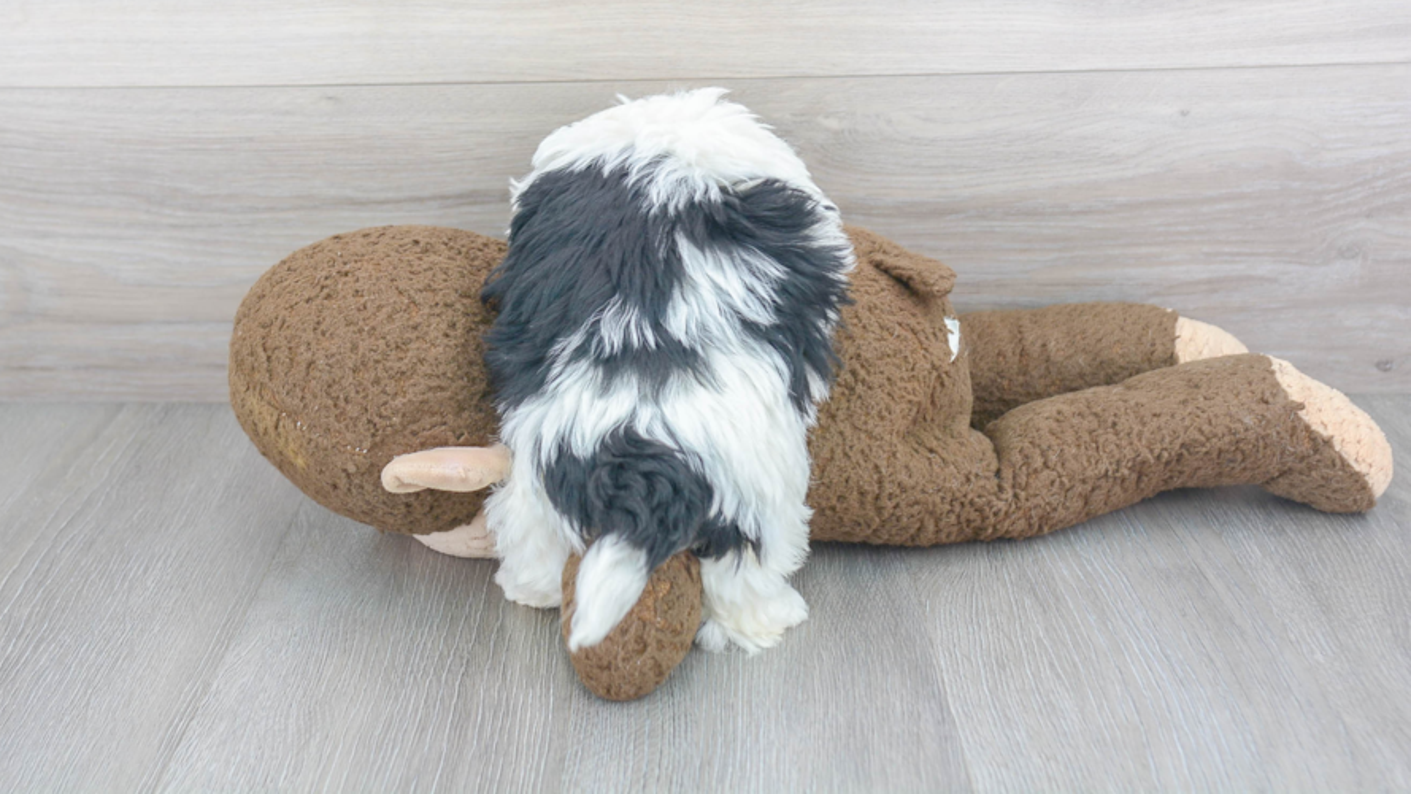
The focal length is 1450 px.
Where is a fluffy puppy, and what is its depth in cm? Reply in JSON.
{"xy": [665, 366], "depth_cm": 60.9}
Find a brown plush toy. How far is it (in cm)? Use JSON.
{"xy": [880, 434], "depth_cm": 68.2}
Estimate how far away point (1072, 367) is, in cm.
78.1
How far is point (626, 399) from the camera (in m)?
0.604
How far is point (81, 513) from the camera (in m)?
0.787
